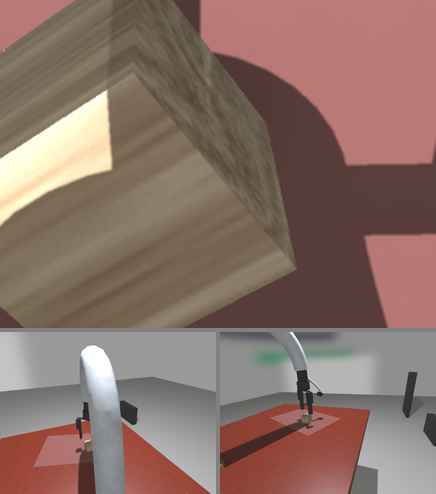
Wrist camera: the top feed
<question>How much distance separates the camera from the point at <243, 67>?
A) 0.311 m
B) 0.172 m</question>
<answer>B) 0.172 m</answer>
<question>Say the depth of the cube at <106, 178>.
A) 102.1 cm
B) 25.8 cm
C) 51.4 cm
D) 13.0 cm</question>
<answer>D) 13.0 cm</answer>
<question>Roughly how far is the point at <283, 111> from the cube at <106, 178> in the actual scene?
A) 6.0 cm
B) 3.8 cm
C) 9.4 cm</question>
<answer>A) 6.0 cm</answer>
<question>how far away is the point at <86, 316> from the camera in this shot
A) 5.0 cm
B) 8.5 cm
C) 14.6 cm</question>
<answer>C) 14.6 cm</answer>
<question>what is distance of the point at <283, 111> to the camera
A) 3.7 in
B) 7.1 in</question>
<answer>B) 7.1 in</answer>
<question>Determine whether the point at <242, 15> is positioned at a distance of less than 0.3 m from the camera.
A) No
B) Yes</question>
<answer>B) Yes</answer>
